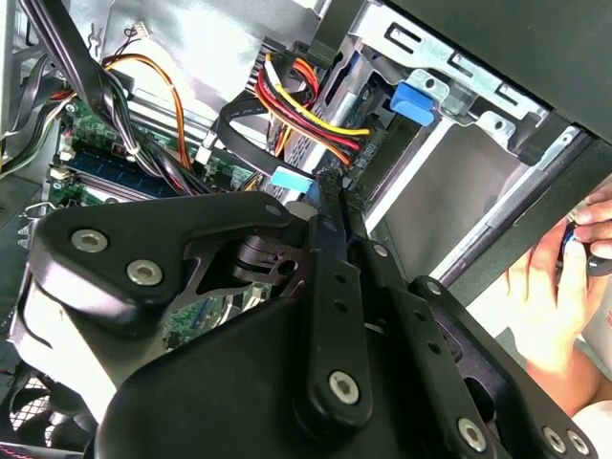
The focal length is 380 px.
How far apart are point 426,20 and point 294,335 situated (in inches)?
3.95

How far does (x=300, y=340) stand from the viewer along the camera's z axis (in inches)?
2.98

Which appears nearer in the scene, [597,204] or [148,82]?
[148,82]

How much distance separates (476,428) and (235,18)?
0.909 ft

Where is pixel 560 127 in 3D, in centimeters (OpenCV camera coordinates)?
(9.7, -3.8, 14.2)

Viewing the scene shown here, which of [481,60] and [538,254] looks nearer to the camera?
[481,60]

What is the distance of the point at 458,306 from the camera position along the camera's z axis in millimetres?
114

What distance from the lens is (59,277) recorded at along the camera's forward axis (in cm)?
6.6

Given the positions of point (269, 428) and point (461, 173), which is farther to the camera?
point (461, 173)

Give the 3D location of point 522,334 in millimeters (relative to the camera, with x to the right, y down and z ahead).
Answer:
(252, 123, 434)

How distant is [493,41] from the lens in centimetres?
11.9

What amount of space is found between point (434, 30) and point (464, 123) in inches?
1.81

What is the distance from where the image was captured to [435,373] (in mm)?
75

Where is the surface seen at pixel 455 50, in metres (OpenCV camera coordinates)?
(0.050, -0.058, 0.123)

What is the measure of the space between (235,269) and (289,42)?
0.217 meters

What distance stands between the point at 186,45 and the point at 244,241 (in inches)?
8.76

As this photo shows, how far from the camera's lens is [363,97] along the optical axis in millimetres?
153

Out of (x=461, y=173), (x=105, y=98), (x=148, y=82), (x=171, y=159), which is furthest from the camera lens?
(x=148, y=82)

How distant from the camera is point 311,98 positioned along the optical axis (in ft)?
0.675

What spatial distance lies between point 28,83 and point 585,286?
45.8cm

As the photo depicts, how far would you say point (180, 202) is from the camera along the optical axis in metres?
0.094

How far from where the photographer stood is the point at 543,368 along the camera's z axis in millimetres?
474

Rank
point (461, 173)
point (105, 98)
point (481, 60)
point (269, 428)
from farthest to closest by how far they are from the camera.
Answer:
1. point (461, 173)
2. point (105, 98)
3. point (481, 60)
4. point (269, 428)
